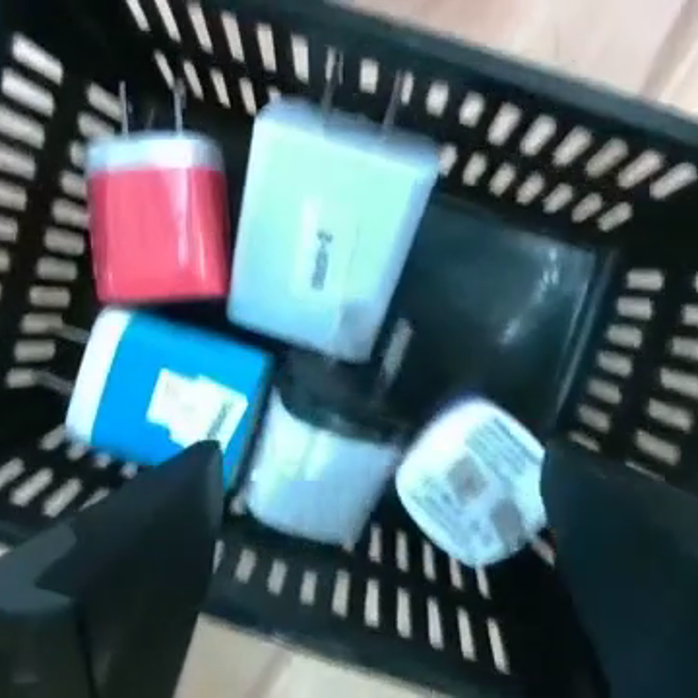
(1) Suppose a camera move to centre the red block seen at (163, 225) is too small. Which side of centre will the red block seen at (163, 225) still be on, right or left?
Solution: Left.
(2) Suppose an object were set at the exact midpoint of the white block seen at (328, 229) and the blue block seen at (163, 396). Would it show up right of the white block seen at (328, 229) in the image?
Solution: No.
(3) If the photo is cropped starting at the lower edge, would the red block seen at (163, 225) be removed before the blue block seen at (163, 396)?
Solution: No.
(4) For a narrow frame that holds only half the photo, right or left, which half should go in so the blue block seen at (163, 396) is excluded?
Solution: Right.
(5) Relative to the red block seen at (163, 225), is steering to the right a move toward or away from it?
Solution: Away from.
